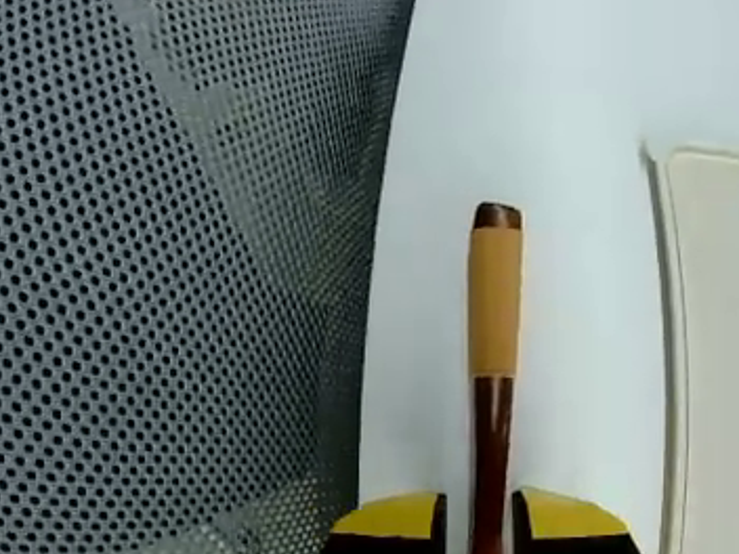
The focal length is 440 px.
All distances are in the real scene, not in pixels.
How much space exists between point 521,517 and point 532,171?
11.2cm

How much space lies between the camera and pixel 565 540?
0.073m

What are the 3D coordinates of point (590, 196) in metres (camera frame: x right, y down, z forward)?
(0.074, -0.029, 0.137)

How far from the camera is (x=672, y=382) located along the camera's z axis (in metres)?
0.111

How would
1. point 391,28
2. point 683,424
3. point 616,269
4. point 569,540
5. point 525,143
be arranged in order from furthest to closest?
point 391,28, point 525,143, point 616,269, point 683,424, point 569,540

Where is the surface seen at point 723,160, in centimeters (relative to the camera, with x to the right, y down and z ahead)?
(13.3, -4.8, 12.7)

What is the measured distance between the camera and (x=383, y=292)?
145 millimetres

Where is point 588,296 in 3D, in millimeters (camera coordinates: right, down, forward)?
(68, 6, 127)

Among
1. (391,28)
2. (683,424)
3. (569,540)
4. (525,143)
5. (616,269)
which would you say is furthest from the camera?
(391,28)

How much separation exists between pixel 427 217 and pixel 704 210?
0.331 feet

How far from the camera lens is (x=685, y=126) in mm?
136

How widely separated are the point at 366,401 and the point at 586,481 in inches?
2.84

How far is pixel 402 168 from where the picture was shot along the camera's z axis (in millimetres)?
158

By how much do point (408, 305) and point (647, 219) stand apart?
87 mm

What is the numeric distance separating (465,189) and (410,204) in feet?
0.064

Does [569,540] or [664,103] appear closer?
[569,540]

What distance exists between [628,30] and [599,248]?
0.117m

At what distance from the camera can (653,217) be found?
0.423ft

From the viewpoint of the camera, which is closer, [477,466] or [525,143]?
[477,466]

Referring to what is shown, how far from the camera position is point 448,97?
0.163m

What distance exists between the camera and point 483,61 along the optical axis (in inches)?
6.53

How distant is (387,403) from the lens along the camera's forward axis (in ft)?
0.437

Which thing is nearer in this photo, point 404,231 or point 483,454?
point 483,454
